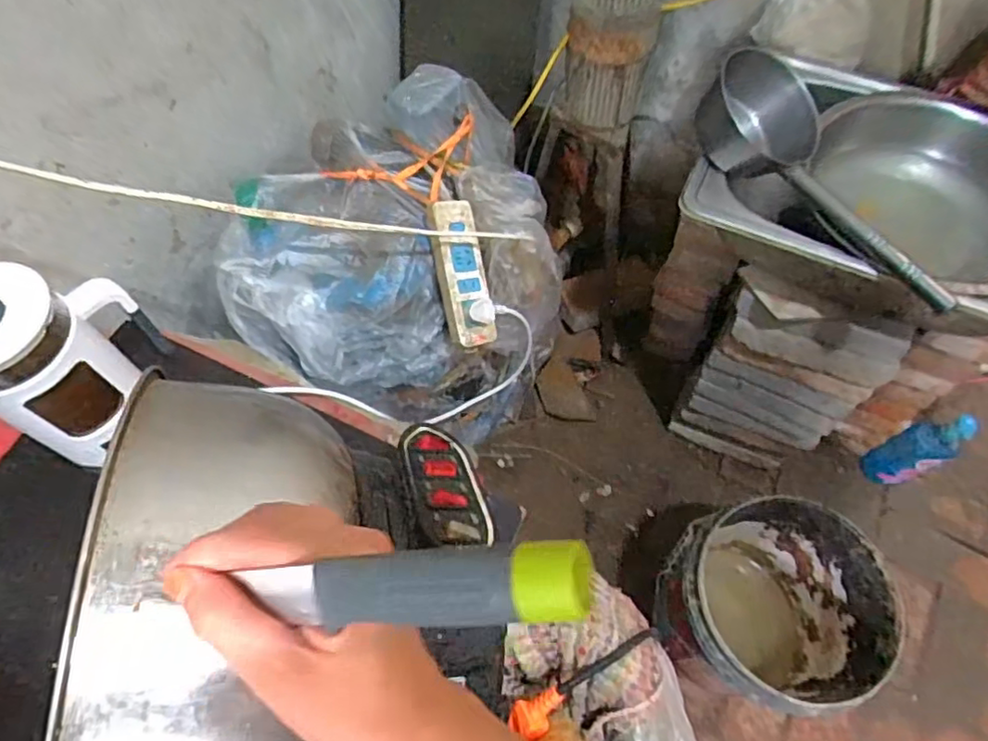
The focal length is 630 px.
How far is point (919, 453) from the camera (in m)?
1.25
